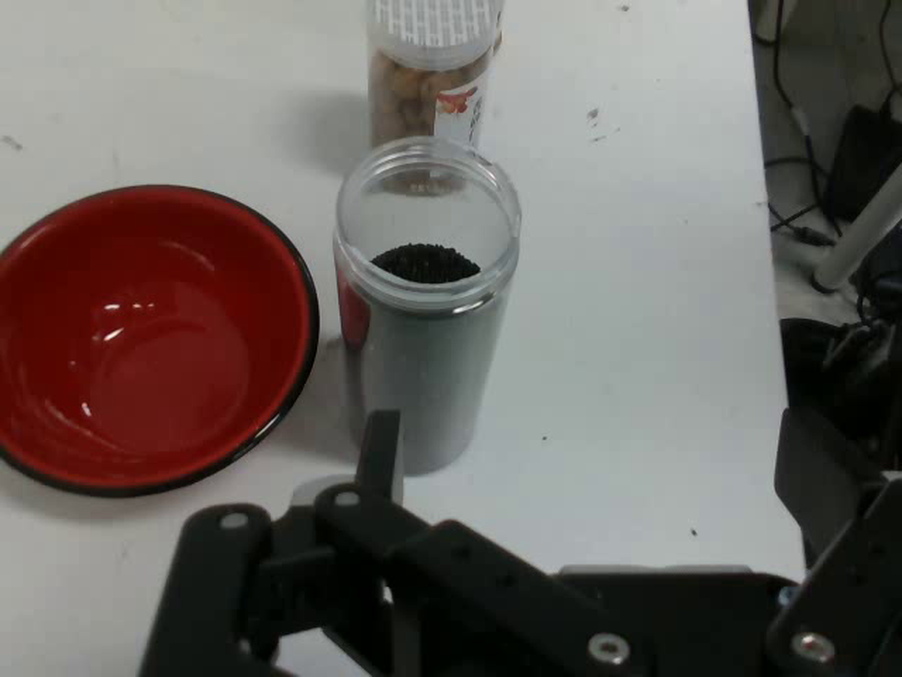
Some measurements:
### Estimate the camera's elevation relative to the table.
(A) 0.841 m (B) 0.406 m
B

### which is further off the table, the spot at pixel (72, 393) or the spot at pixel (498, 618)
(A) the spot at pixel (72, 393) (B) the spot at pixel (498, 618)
B

